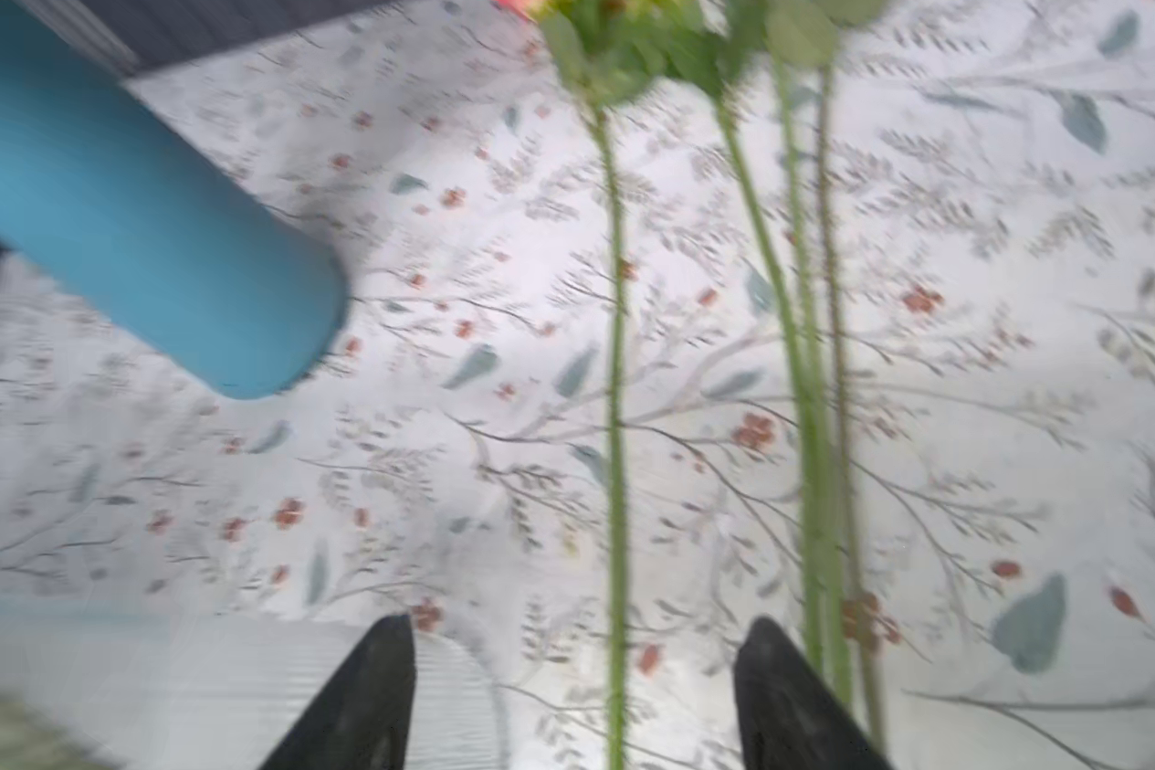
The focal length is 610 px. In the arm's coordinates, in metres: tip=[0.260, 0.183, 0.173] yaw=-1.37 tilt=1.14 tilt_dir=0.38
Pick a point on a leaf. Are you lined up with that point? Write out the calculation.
Leaf: at (1031, 625)
Spot straight below the gripper: (729, 726)
Offset right in the image: about 0.102 m
Offset up in the image: about 0.023 m
Image right, in the arm's axes = (cos(yaw), sin(yaw)) = (cos(-1.37), sin(-1.37)) = (0.199, -0.980)
Image up, in the arm's axes = (-sin(yaw), cos(yaw)) = (0.980, 0.199)
Move = offset right * image right + offset up * image up = 0.102 * (0.199, -0.980) + 0.023 * (0.980, 0.199) = (0.043, -0.095) m
Goal = tip + move = (0.260, 0.183) + (0.043, -0.095) = (0.303, 0.088) m
Length of the move = sqrt(0.043^2 + (-0.095)^2) = 0.104 m
Lined up (within 0.02 m)? 0.104 >= 0.02, so no
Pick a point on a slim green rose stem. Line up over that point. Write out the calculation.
Slim green rose stem: at (599, 115)
Spot straight below the gripper: (729, 726)
Offset right in the image: about -0.033 m
Offset up in the image: about 0.310 m
Image right, in the arm's axes = (cos(yaw), sin(yaw)) = (cos(-1.37), sin(-1.37)) = (0.199, -0.980)
Image up, in the arm's axes = (-sin(yaw), cos(yaw)) = (0.980, 0.199)
Move = offset right * image right + offset up * image up = -0.033 * (0.199, -0.980) + 0.310 * (0.980, 0.199) = (0.297, 0.094) m
Goal = tip + move = (0.260, 0.183) + (0.297, 0.094) = (0.557, 0.277) m
Length of the move = sqrt(0.297^2 + 0.094^2) = 0.312 m
Lined up to begin with (within 0.02 m)? 0.312 >= 0.02, so no
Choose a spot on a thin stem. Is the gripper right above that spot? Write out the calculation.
Thin stem: at (824, 175)
Spot straight below the gripper: (729, 726)
Offset right in the image: about 0.084 m
Offset up in the image: about 0.220 m
Image right, in the arm's axes = (cos(yaw), sin(yaw)) = (cos(-1.37), sin(-1.37)) = (0.199, -0.980)
Image up, in the arm's axes = (-sin(yaw), cos(yaw)) = (0.980, 0.199)
Move = offset right * image right + offset up * image up = 0.084 * (0.199, -0.980) + 0.220 * (0.980, 0.199) = (0.232, -0.039) m
Goal = tip + move = (0.260, 0.183) + (0.232, -0.039) = (0.492, 0.144) m
Length of the move = sqrt(0.232^2 + (-0.039)^2) = 0.235 m
Lined up (within 0.02 m)? 0.235 >= 0.02, so no
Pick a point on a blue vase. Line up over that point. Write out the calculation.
Blue vase: at (8, 126)
Spot straight below the gripper: (729, 726)
Offset right in the image: about -0.219 m
Offset up in the image: about 0.177 m
Image right, in the arm's axes = (cos(yaw), sin(yaw)) = (cos(-1.37), sin(-1.37)) = (0.199, -0.980)
Image up, in the arm's axes = (-sin(yaw), cos(yaw)) = (0.980, 0.199)
Move = offset right * image right + offset up * image up = -0.219 * (0.199, -0.980) + 0.177 * (0.980, 0.199) = (0.130, 0.250) m
Goal = tip + move = (0.260, 0.183) + (0.130, 0.250) = (0.390, 0.433) m
Length of the move = sqrt(0.130^2 + 0.250^2) = 0.282 m
Lined up to begin with (within 0.02 m)? 0.282 >= 0.02, so no
